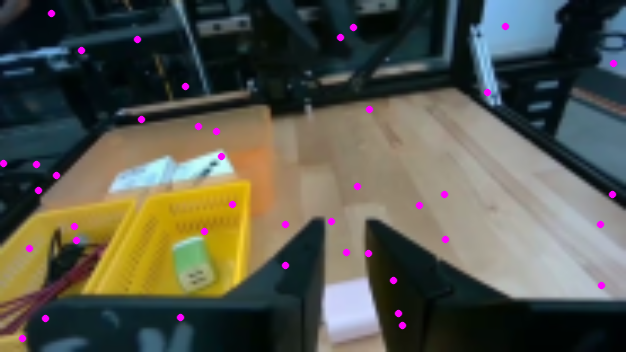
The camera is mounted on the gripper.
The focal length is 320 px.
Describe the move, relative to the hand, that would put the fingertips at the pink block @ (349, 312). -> About 1.4 centimeters to the right, 11.3 centimeters down and 8.6 centimeters forward.
